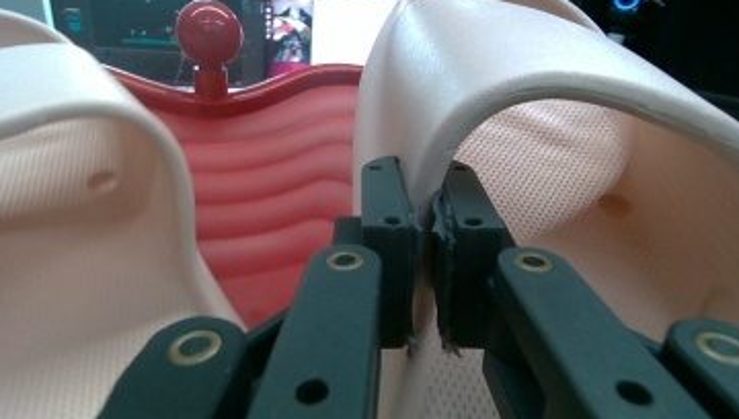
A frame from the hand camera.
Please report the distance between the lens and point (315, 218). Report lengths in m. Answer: 0.224
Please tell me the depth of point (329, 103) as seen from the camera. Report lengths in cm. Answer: 27.1
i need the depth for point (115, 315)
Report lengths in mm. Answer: 142
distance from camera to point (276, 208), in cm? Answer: 22.1
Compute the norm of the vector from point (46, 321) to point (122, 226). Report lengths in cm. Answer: 3.8
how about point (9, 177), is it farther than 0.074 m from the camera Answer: yes
